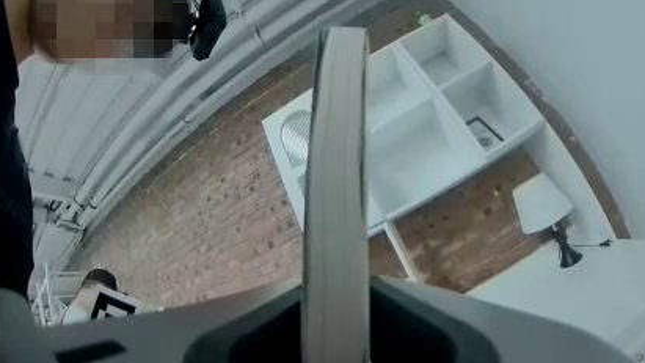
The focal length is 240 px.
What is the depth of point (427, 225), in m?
1.029
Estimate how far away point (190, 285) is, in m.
1.373
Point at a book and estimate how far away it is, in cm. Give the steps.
Location: (341, 217)
Opposite edges: (303, 279), (368, 279)
Size in pixels = 368 - 303 = 65 px
True size ≈ 2.1 cm
Distance from the camera = focal length * true size / size in pixels = 240 * 2.1 / 65 = 7.8 cm
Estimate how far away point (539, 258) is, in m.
0.781
